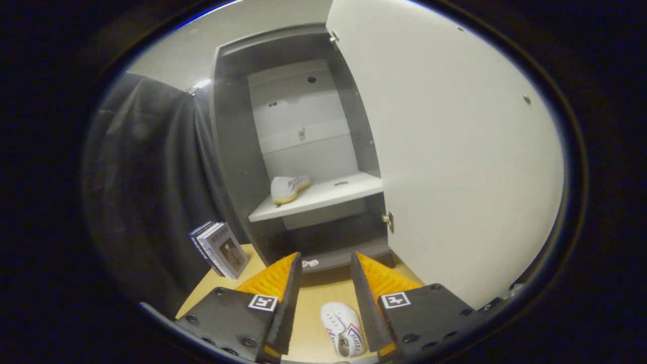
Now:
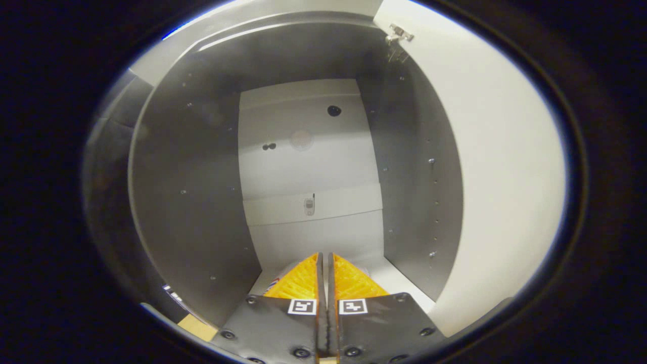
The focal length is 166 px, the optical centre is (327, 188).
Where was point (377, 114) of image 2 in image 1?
[337, 77]
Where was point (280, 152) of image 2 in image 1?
[280, 107]
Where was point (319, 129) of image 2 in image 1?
[303, 90]
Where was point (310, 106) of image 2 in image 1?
[296, 77]
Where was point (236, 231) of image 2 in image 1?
[256, 155]
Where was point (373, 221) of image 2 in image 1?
[345, 143]
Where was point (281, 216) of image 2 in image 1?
[284, 144]
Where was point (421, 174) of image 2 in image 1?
[357, 102]
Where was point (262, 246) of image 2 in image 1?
[273, 168]
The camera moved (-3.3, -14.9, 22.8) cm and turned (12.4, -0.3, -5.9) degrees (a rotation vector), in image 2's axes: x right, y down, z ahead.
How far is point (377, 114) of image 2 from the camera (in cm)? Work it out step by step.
Match in image 1: (337, 77)
Lens distortion: too large to triangulate
Estimated depth ≈ 32.9 cm
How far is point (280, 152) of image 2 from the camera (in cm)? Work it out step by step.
Match in image 1: (280, 107)
Lens distortion: too large to triangulate
Estimated depth ≈ 38.3 cm
